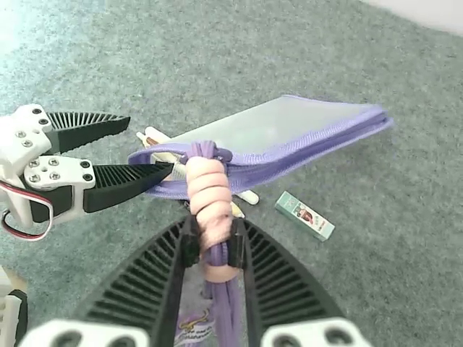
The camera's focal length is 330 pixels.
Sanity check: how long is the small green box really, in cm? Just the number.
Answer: 5.9
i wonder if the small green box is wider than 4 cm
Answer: No.
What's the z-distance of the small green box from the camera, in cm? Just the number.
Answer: 31.9
